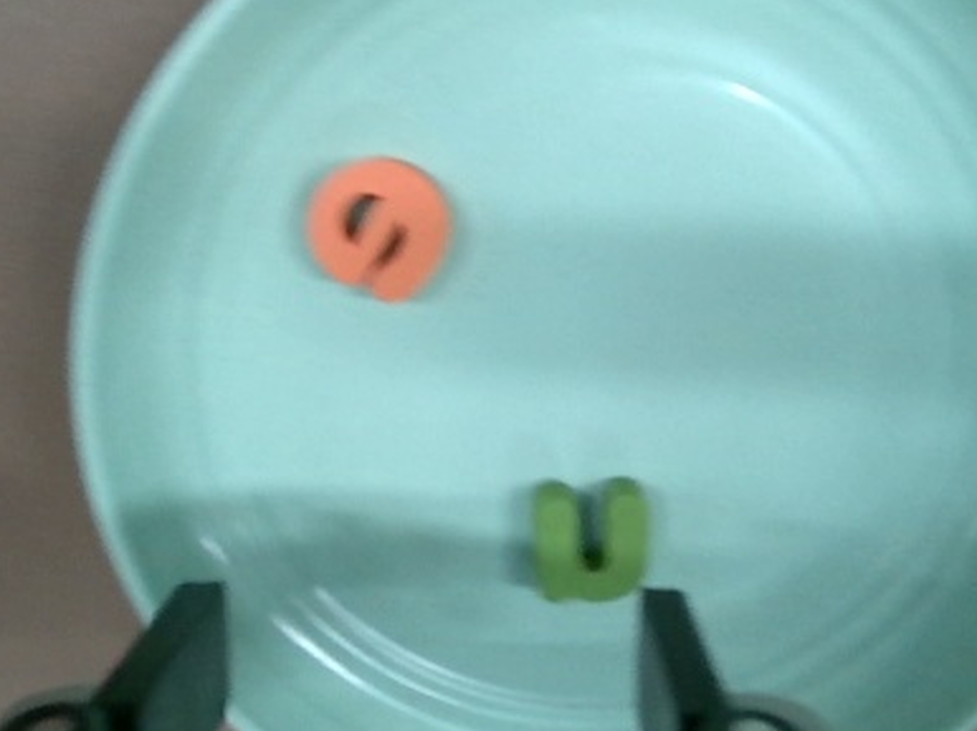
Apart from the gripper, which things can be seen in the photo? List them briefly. Orange letter e, green letter U, pale turquoise plate or dish, brownish-grey surface
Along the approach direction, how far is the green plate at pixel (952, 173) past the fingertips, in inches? 1 inch
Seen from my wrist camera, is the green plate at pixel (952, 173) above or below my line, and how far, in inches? Up 3 inches
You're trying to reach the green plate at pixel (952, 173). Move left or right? Right
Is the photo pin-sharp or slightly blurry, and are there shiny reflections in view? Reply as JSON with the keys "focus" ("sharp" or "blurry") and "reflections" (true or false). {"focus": "blurry", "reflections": true}
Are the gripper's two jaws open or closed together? Open
